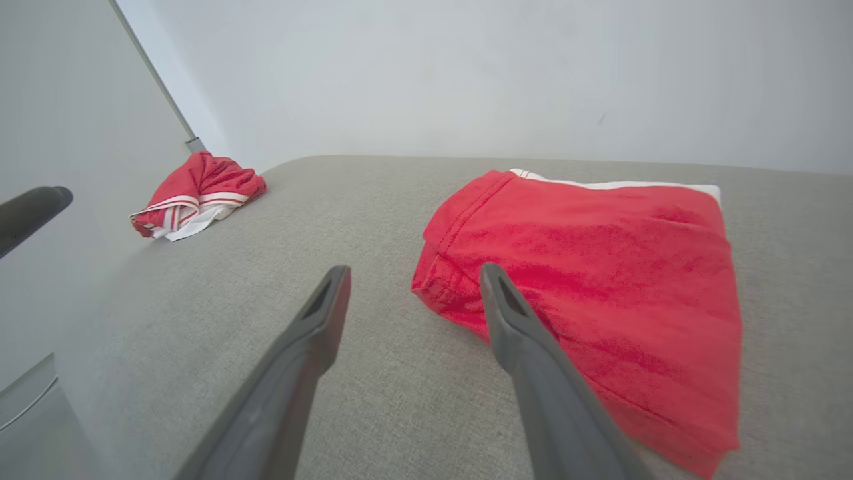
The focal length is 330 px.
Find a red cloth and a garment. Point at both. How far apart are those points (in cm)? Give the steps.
Red cloth: pixel (614, 255), depth ≈ 17.3 cm
Garment: pixel (208, 187), depth ≈ 47.1 cm
Gap across the image ≈ 43.4 cm
Depth gap = 47.1 − 17.3 = 29.8 cm
Distance = √(gap across the image² + depth gap²) = √(43.4² + 29.8²) = 52.6 cm
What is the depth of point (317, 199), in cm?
43.3
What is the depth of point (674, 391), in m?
0.131
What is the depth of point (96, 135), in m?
0.849
